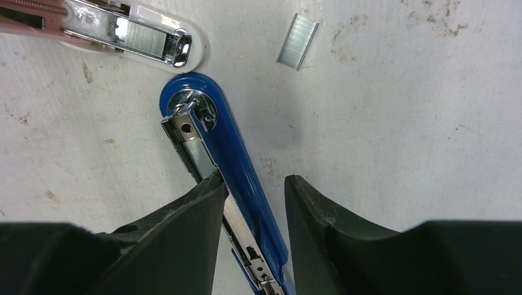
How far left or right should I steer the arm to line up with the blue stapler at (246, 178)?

Left: 0.5 cm.

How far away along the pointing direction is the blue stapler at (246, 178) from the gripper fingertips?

0.9 cm.

